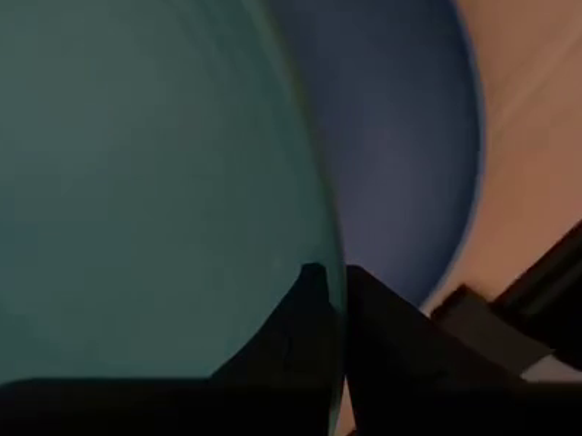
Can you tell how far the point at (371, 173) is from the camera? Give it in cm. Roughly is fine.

20 cm

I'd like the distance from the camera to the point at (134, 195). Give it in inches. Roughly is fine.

6 in

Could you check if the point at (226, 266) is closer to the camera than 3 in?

no

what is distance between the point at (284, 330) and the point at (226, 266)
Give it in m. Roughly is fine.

0.08 m

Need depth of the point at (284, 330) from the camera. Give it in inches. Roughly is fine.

3 in

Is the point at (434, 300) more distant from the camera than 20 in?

no

